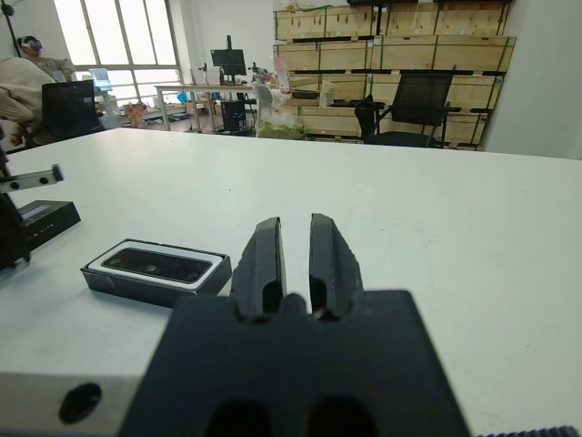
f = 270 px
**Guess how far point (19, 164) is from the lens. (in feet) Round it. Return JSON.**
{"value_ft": 2}

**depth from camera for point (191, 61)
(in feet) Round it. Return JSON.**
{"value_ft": 13}

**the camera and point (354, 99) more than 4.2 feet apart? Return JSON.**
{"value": true}

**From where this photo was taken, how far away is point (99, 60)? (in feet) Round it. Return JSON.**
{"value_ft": 11}

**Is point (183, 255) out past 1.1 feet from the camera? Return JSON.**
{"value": false}

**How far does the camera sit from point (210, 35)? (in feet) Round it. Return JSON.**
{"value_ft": 12}

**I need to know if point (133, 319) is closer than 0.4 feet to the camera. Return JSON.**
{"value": false}

